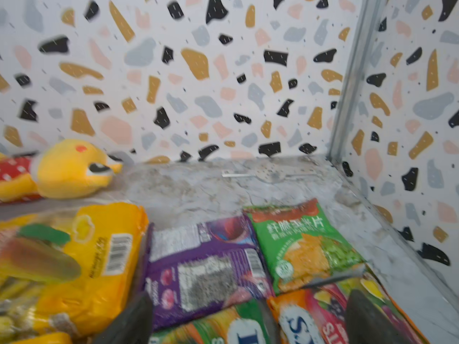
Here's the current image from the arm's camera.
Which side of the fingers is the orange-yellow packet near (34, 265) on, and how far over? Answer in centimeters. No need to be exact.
Roughly 21cm to the left.

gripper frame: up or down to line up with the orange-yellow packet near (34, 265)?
It's down in the gripper's frame.

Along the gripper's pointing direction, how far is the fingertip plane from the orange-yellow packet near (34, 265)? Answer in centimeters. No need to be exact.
11cm from the fingertips.

